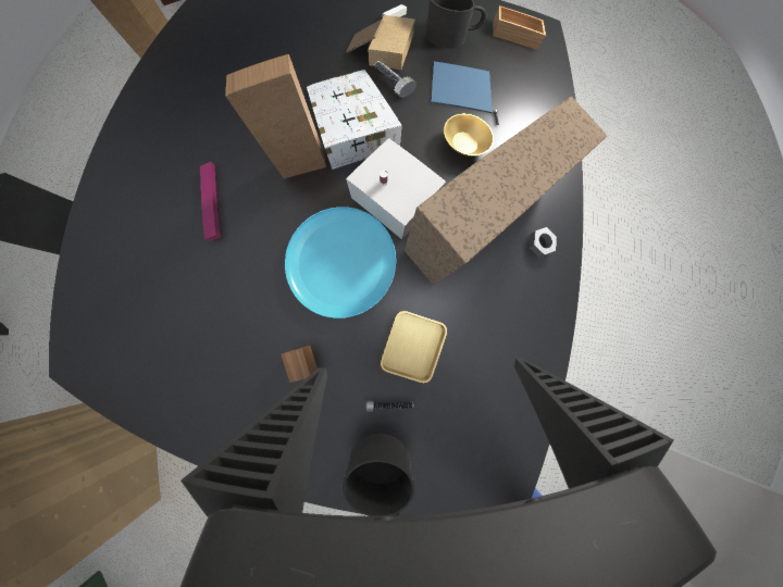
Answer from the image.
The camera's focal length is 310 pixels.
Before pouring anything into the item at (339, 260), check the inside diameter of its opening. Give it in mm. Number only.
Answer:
156
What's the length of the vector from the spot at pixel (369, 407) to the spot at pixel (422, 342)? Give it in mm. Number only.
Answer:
117
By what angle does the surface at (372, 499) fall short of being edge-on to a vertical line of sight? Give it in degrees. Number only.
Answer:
0
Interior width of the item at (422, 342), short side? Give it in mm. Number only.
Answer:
68
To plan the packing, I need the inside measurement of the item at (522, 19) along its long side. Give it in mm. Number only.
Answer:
97
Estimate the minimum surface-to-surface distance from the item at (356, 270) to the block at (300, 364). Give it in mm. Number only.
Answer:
48
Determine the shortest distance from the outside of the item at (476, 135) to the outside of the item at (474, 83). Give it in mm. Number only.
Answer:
45
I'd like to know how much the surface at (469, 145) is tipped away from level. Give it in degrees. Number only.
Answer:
1
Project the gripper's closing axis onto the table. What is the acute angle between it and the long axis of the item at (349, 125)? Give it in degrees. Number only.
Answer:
73
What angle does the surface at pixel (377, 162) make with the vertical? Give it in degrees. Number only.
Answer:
90
